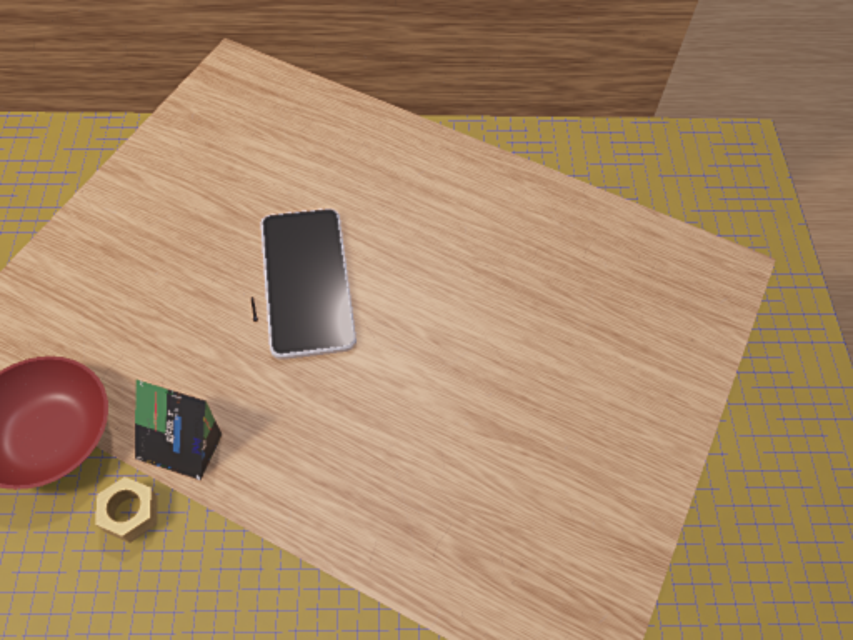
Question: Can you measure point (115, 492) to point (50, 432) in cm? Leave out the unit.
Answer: 8.6

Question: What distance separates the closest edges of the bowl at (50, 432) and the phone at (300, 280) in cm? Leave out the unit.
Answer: 13.1

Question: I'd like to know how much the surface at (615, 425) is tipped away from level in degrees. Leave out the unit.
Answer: 0

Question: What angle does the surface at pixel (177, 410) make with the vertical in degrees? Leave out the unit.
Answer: 32

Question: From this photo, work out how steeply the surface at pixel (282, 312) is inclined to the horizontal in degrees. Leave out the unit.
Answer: 0

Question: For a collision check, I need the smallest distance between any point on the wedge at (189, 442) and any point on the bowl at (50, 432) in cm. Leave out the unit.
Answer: 2.2

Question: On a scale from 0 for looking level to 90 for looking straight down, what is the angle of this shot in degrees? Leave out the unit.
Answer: 60

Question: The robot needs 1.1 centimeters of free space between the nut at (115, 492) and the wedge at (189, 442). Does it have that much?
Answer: Yes

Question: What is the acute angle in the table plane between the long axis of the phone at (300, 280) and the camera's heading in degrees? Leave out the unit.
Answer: 12

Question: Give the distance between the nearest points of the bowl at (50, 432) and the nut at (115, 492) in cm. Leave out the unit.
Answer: 2.5

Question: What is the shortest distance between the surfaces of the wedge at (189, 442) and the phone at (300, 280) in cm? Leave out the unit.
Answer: 7.7

